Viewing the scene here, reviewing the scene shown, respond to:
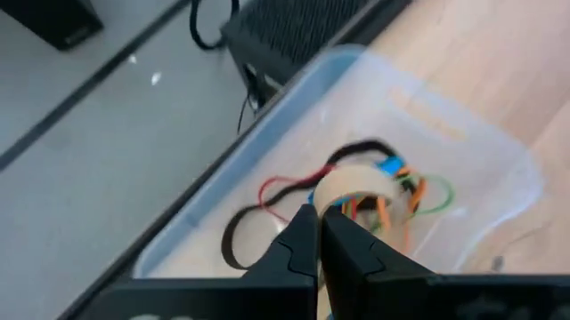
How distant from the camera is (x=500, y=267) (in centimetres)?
20.6

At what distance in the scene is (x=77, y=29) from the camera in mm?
1305

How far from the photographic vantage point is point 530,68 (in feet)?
0.792

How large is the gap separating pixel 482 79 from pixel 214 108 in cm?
107.4

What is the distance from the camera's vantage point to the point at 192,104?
1.215 m

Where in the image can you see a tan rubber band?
(356, 183)

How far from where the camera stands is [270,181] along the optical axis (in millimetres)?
228

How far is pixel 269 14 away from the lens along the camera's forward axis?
58.1cm

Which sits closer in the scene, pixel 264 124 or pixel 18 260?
pixel 264 124

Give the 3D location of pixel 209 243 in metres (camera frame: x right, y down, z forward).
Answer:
(-0.061, 0.064, 0.228)

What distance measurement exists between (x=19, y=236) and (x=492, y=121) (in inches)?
62.16

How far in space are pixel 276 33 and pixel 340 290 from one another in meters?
0.571

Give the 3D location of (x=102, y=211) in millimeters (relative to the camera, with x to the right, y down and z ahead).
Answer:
(-733, 193, 1137)

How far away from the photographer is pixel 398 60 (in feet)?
0.841

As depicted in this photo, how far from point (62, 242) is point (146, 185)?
393 millimetres

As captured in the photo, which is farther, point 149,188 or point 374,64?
point 149,188

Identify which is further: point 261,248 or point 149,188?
point 149,188

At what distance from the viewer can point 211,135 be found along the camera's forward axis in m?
1.168
